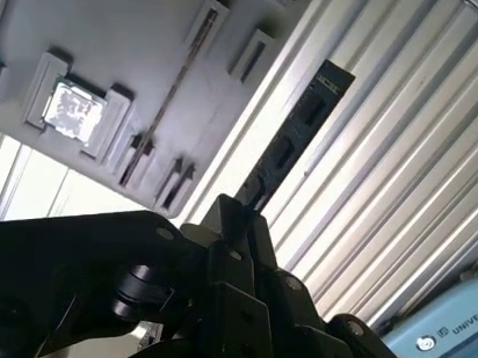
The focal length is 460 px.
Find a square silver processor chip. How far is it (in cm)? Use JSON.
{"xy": [74, 109], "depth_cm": 31.8}
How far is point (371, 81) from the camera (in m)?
0.33
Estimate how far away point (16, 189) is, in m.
0.37
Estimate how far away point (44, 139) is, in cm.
33.7
